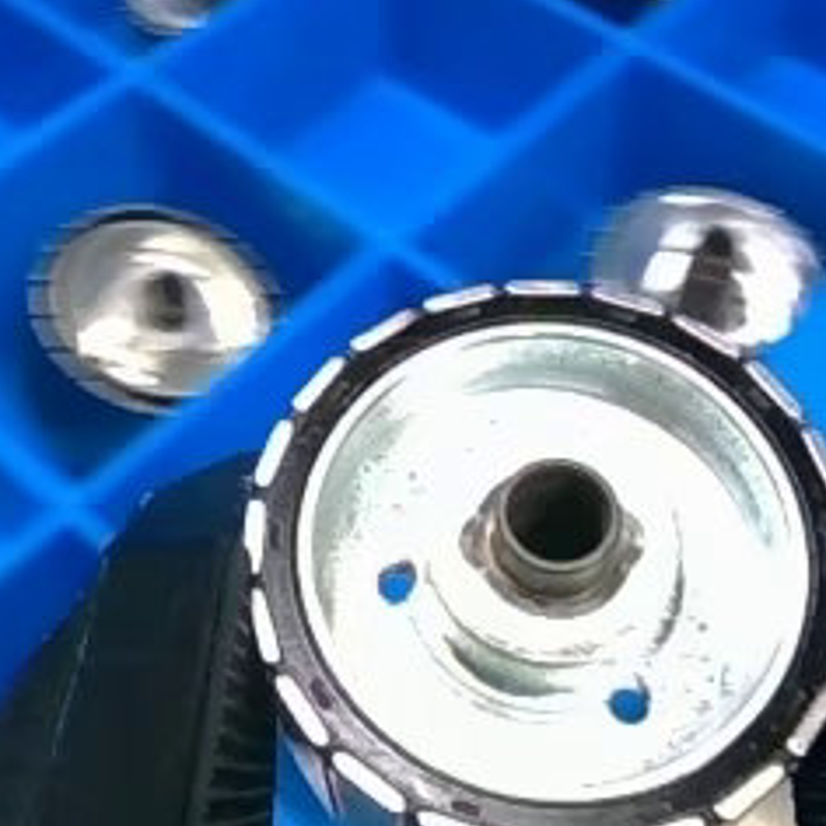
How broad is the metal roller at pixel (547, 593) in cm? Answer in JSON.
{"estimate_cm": 3.7}
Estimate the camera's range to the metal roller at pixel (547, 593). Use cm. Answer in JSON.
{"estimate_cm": 8.1}
